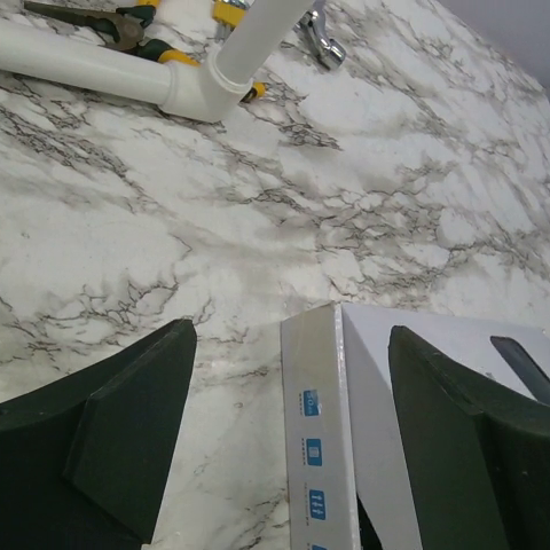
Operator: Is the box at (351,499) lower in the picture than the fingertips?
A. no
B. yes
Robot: B
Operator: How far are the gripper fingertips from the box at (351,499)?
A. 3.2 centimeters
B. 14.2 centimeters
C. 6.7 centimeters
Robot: B
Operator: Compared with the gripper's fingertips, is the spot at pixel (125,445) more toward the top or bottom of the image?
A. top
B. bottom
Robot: B
